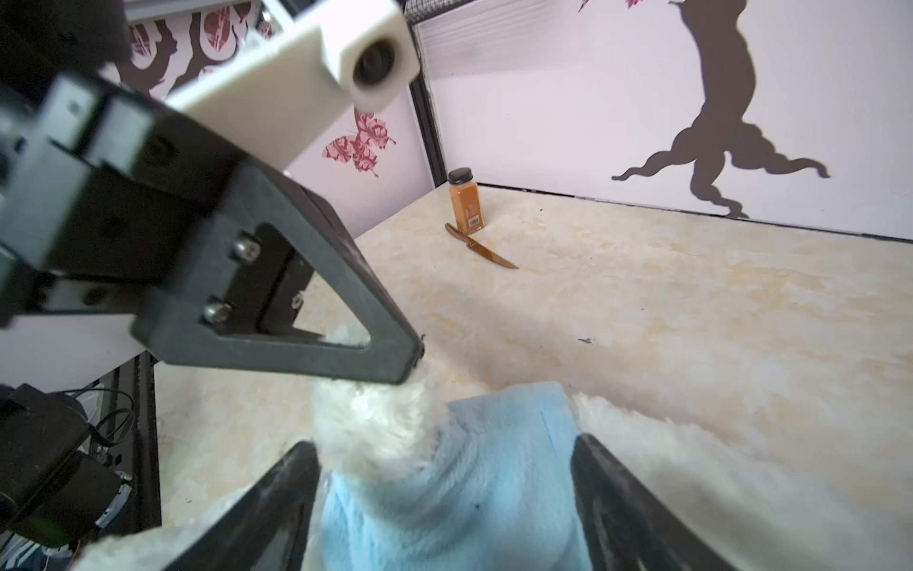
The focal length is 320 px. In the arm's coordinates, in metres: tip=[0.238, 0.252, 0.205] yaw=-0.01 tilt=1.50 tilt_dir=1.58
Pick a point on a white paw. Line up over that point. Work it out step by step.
White paw: pixel (376, 424)
Spot straight below the gripper: below the image
Error right in the image ≈ -0.020 m
Error up in the image ≈ 0.010 m
Image right, in the arm's axes = (cos(yaw), sin(yaw)) = (cos(-0.01), sin(-0.01)) = (1.000, -0.010)
Image up, in the arm's axes = (-sin(yaw), cos(yaw)) = (0.010, 1.000)
Move = error right × image right + error up × image up = -0.020 × (1.000, -0.010) + 0.010 × (0.010, 1.000) = (-0.020, 0.010) m
Goal = tip + move = (0.238, 0.252) + (-0.020, 0.010) = (0.218, 0.262) m
Length of the move = √((-0.020)² + 0.010²) = 0.022 m
Lined up before the move (within 0.02 m)? 0.022 ≥ 0.02, so no
